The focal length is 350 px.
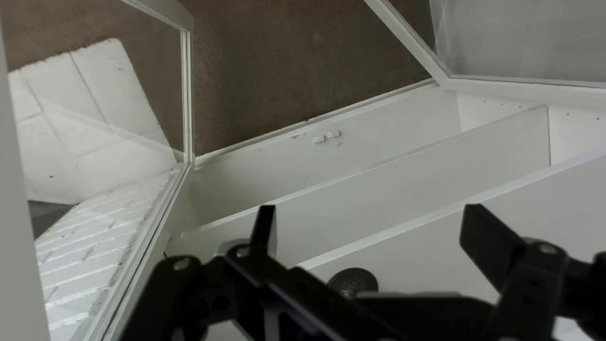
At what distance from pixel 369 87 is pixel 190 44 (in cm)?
66.4

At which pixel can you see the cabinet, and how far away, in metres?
(265, 166), 1.265 metres

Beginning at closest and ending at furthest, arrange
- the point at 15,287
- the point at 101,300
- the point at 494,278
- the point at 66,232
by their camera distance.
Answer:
the point at 494,278, the point at 15,287, the point at 101,300, the point at 66,232

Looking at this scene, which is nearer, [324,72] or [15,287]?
[15,287]

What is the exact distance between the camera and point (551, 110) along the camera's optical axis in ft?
2.98

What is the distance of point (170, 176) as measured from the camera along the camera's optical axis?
1160mm

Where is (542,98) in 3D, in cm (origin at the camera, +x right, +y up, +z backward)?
(57.2, 18.1, -83.8)

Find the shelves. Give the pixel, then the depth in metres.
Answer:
(403, 189), 0.869 metres

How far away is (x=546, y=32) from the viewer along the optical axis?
2.810ft

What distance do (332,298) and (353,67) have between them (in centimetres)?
130.0

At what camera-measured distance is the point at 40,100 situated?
1179mm

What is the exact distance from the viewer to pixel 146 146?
1279mm

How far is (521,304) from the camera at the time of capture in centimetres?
8.4

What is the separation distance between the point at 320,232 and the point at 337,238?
0.164ft

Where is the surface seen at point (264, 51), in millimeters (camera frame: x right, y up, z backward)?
(-146, 431, -1235)

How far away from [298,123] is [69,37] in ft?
2.65

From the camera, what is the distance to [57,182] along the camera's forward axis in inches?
49.92

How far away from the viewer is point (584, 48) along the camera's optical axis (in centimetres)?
77.6

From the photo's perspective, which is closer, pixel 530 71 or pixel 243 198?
pixel 530 71
